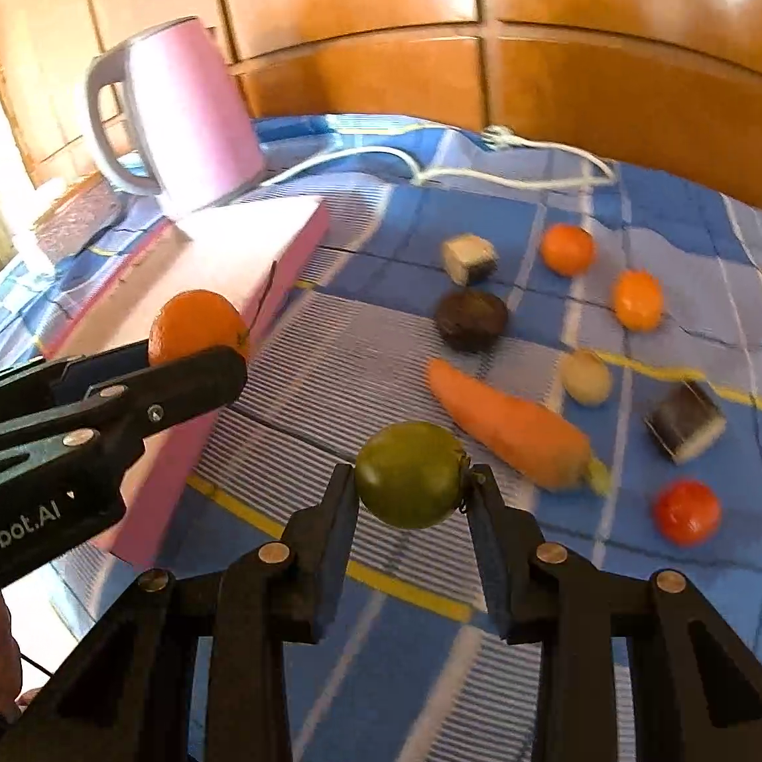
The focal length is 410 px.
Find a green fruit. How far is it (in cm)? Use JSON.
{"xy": [406, 473], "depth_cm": 10.9}
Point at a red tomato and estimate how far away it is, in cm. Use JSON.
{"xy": [686, 512], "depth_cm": 13.3}
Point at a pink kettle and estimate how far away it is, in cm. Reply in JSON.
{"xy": [189, 126], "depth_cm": 33.4}
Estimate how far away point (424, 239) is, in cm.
31.0
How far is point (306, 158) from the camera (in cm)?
48.3
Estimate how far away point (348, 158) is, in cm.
44.3
